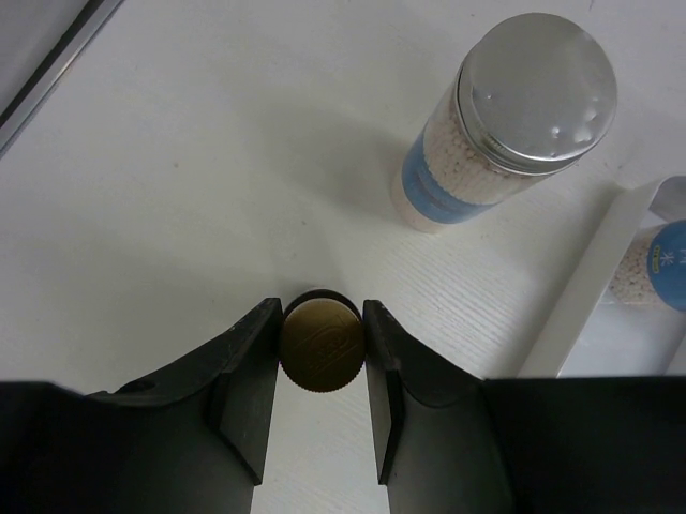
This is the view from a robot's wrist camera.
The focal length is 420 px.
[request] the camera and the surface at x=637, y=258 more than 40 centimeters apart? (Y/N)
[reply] N
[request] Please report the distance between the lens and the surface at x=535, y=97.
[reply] 15.0 centimeters
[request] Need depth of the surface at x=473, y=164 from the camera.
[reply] 17.1 centimeters
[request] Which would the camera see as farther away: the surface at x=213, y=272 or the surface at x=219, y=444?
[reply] The surface at x=213, y=272
